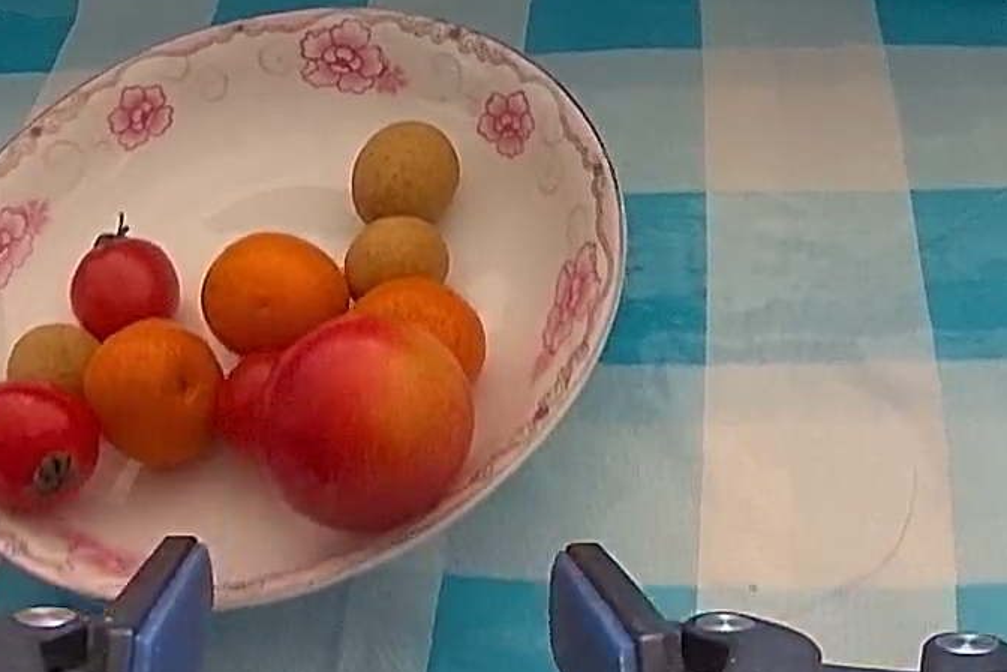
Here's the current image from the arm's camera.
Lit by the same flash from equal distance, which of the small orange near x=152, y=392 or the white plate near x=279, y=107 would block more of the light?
the white plate
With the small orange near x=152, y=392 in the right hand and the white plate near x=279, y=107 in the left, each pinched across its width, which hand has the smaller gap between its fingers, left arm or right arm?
right arm
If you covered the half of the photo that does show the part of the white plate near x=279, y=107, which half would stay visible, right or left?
right
